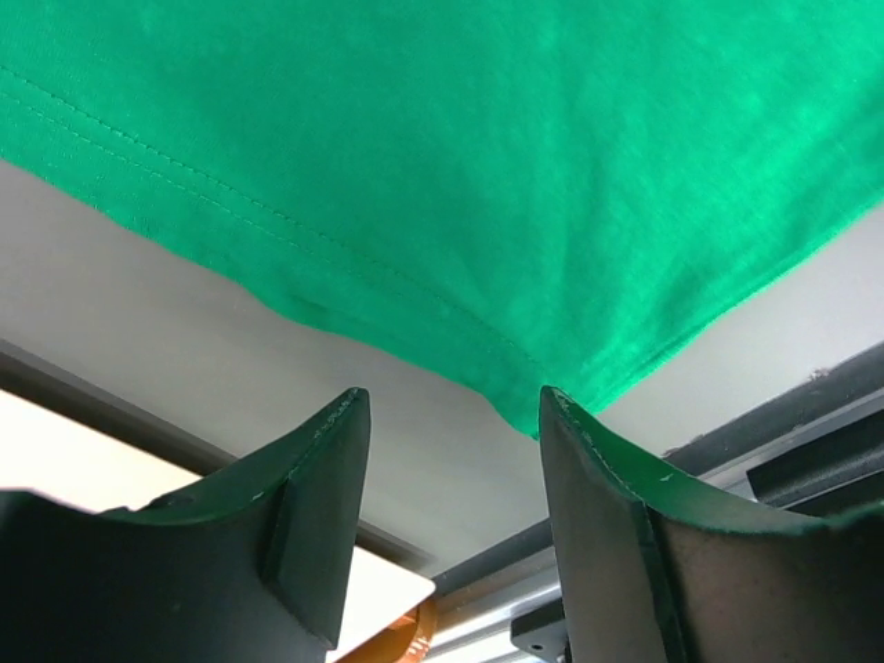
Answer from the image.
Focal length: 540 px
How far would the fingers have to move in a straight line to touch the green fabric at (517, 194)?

2.3 inches

